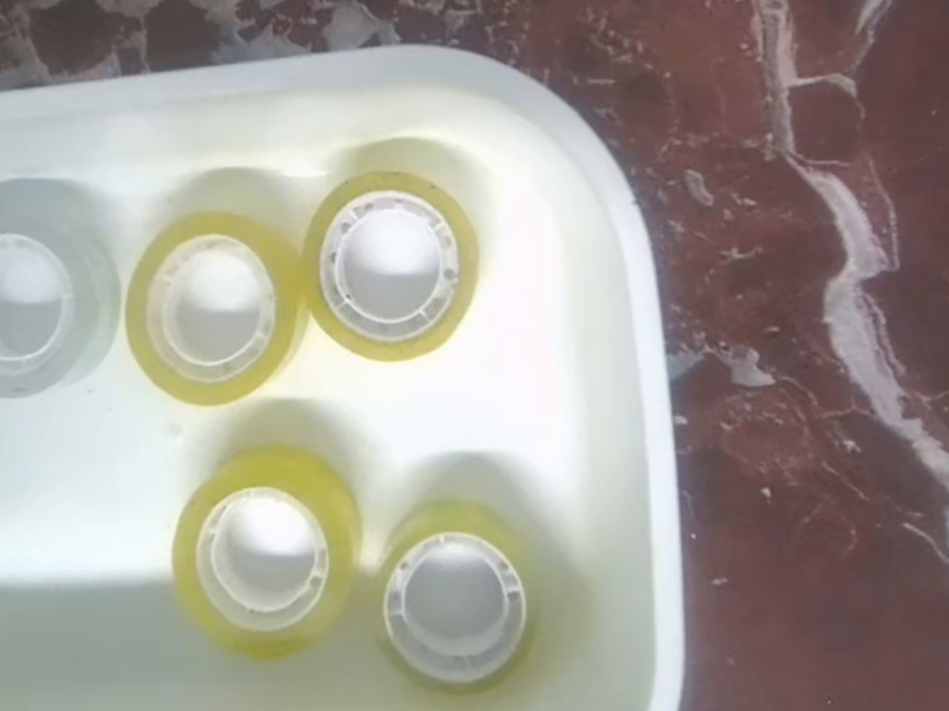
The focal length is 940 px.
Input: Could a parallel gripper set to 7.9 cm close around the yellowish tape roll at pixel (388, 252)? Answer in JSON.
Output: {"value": true}
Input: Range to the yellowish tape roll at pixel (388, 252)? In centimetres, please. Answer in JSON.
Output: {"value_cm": 24.5}
